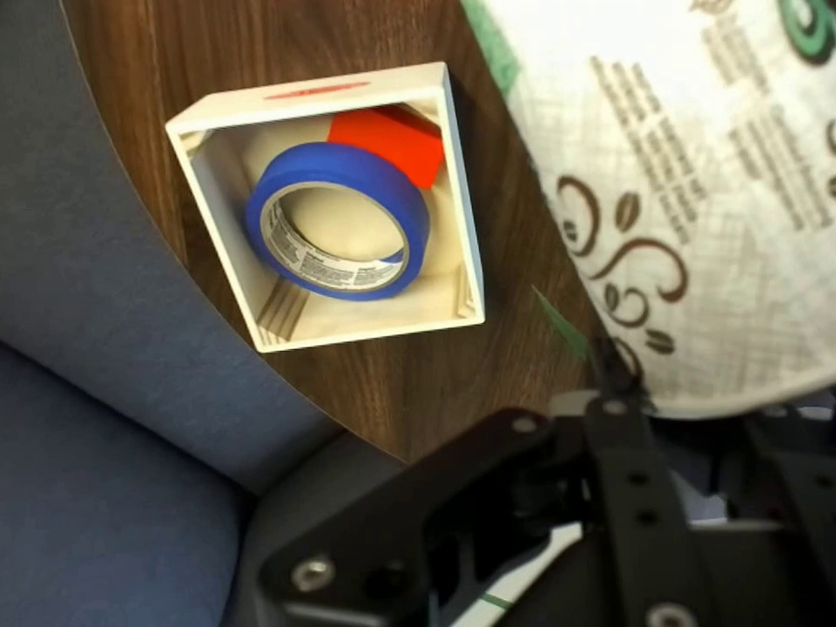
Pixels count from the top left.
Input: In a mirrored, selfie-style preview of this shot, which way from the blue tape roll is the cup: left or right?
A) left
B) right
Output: A
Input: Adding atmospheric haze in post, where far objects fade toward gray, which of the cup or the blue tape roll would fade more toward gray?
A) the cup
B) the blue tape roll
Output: B
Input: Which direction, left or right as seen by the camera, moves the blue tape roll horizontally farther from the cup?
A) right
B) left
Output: B
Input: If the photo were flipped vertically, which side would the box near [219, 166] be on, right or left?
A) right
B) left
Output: B
